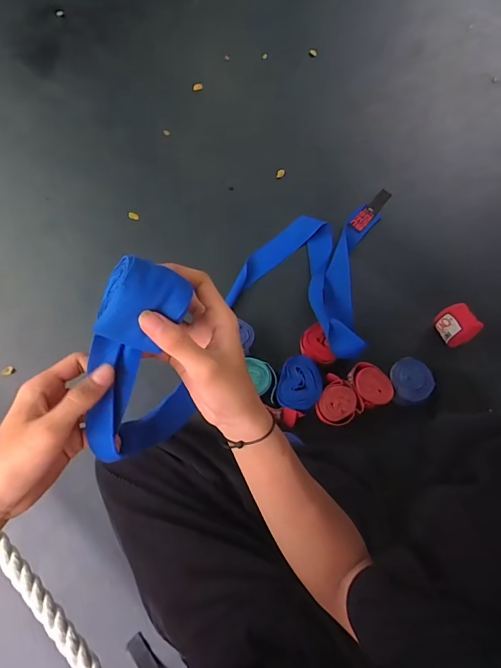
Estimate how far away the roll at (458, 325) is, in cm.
71.7
